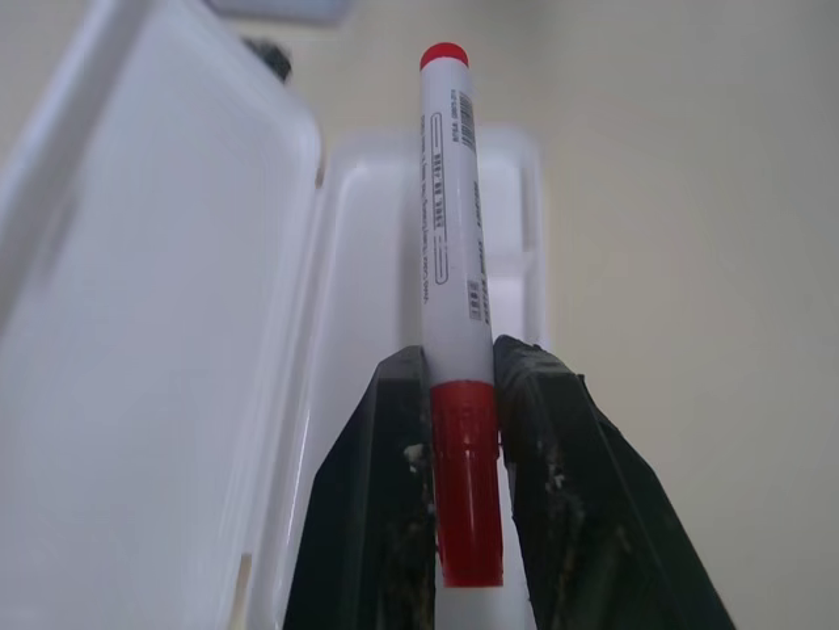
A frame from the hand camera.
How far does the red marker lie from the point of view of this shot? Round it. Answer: roughly 4 inches
